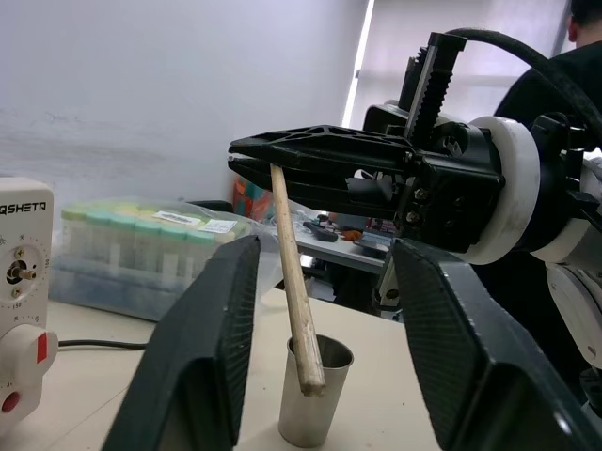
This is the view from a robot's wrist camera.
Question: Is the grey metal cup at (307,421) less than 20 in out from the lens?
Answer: Yes

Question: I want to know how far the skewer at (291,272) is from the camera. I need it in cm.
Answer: Maybe 9.9 cm.

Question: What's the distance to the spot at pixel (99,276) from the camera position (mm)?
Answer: Around 502 mm.

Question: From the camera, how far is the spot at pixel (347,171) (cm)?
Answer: The spot at pixel (347,171) sits about 15.8 cm away.

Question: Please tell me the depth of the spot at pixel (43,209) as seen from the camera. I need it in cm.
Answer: Its depth is about 24.6 cm.

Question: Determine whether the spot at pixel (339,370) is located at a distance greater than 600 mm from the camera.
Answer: No

